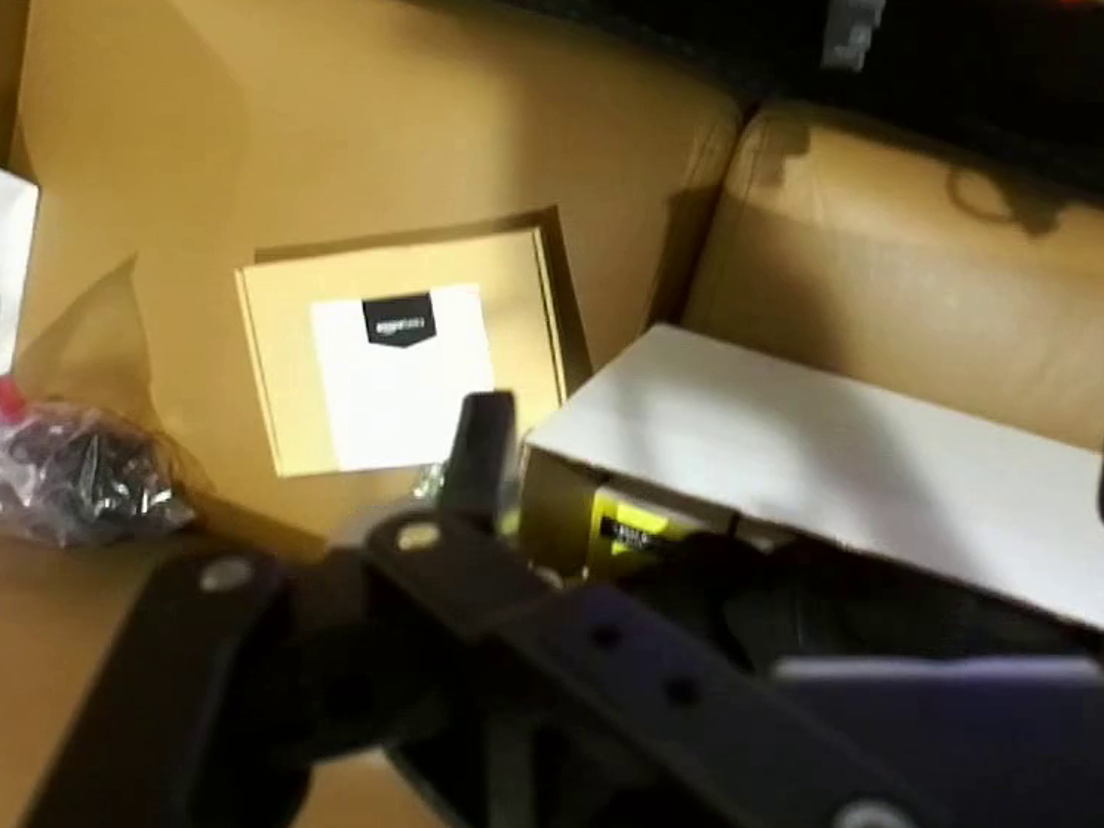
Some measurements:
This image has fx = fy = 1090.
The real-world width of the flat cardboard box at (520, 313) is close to 17.3 cm.
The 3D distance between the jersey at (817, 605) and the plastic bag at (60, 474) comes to 61.4 cm.
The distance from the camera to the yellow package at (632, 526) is 76.5 cm.
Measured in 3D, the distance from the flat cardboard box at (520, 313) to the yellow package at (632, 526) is 17.2 cm.
